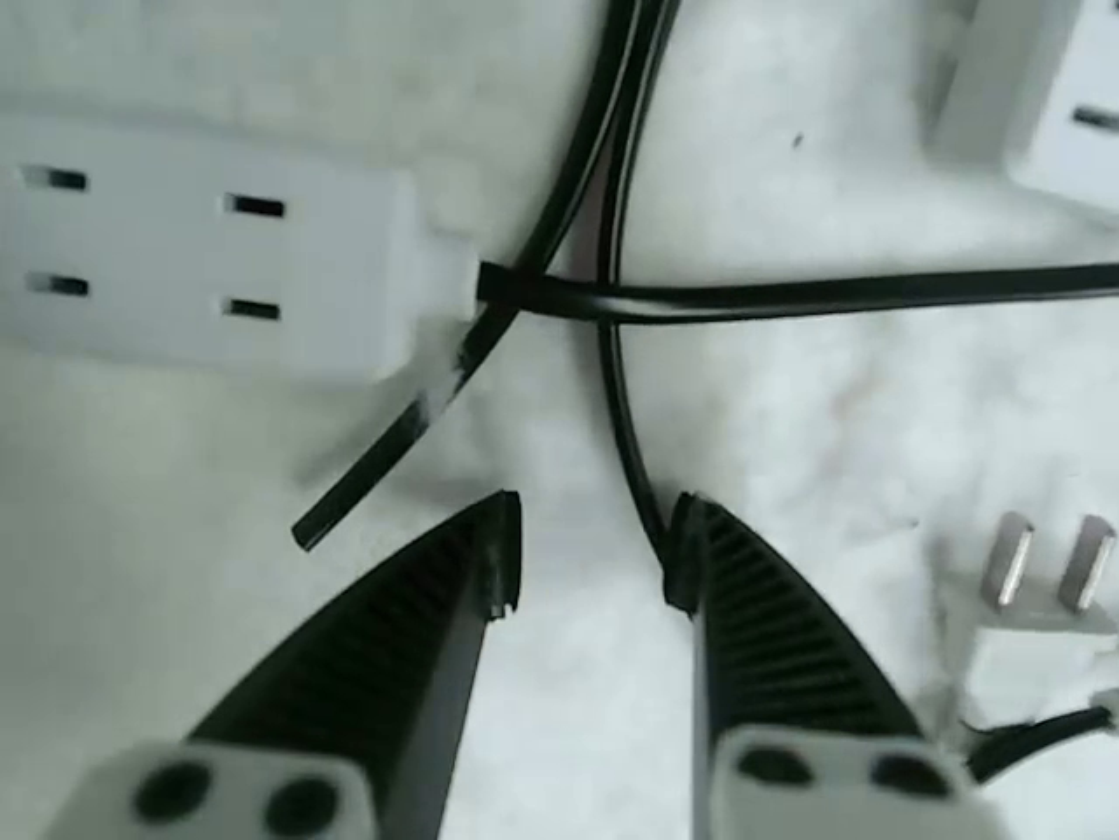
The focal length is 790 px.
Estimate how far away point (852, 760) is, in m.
0.077
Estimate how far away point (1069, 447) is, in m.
0.124
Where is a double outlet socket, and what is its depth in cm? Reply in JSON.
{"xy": [194, 245], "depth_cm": 9.2}
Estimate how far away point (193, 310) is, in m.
0.094
